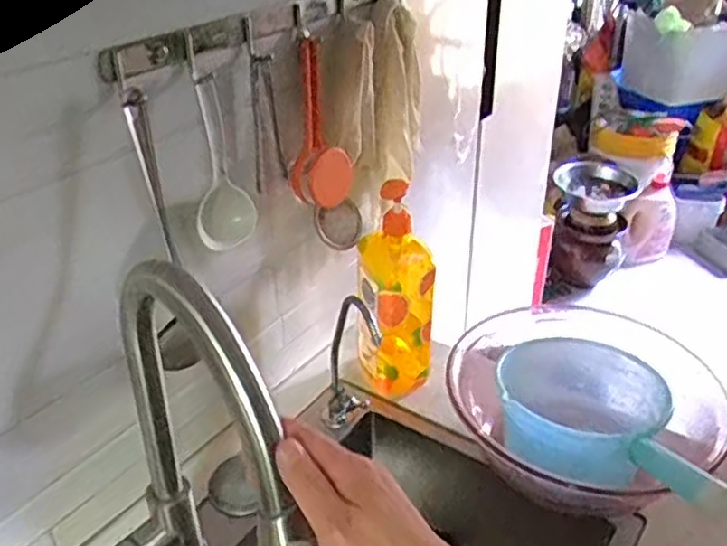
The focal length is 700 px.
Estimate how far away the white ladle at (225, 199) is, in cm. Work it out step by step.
Opposite edges: (213, 77), (216, 252)
Actual size ≈ 16.8 cm
Size in the image = √((216 − 213)² + (252 − 77)²) = 175 px
Distance = focal length × actual size / size in the image = 700 × 16.8 / 175 = 67.2 cm
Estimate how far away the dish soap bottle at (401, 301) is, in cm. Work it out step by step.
Opposite edges: (395, 178), (397, 397)
Actual size ≈ 26.4 cm
Size in the image = √((397 − 395)² + (397 − 178)²) = 219 px
Distance = focal length × actual size / size in the image = 700 × 26.4 / 219 = 84.4 cm
